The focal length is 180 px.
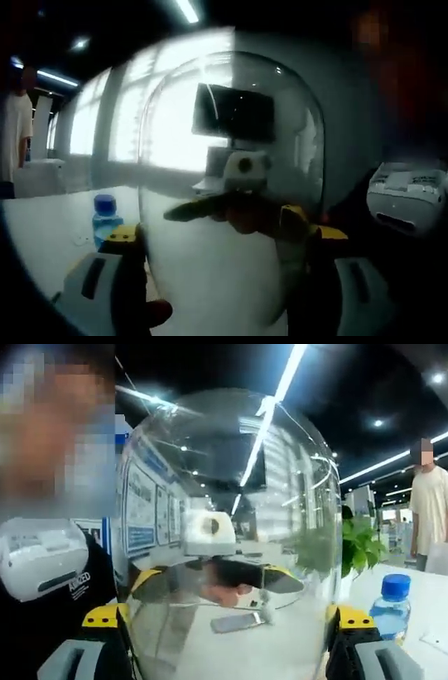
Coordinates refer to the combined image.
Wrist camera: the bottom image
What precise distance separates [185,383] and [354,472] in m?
4.30

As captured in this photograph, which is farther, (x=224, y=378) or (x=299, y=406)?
(x=299, y=406)

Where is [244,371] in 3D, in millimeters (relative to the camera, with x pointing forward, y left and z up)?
(1683, -245, 1791)

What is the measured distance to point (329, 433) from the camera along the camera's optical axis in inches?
102.47

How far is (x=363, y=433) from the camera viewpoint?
88.33 inches

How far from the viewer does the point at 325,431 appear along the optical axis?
260.4cm

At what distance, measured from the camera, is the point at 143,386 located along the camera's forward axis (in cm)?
175.3

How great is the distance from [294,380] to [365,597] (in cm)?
249.2

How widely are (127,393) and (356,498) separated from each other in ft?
17.10

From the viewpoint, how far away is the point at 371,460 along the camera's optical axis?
2.91 meters

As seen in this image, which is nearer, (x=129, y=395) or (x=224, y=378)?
(x=129, y=395)

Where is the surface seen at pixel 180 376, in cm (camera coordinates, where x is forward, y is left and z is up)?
(175.6, 58.0, 182.1)

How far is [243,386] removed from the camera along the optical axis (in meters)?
1.93

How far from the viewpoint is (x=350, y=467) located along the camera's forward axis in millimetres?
3416

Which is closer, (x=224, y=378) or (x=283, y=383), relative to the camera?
(x=283, y=383)

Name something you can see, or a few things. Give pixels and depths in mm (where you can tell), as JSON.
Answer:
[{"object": "green plant", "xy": [362, 546], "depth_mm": 420}, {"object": "bottle", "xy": [390, 609]}, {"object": "person", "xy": [432, 508]}, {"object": "table", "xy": [444, 609]}, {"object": "cover", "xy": [229, 534]}]

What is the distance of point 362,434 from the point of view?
2292 millimetres

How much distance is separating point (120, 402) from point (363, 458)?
468.5cm
